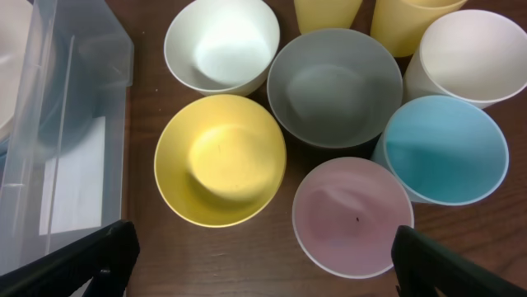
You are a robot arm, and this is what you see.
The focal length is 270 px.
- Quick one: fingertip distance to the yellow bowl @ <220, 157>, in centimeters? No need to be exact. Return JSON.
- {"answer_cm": 19}
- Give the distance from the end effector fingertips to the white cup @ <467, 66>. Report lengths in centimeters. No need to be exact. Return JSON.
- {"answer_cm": 26}
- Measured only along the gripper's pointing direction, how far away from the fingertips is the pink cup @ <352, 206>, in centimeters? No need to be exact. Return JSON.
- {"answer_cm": 13}
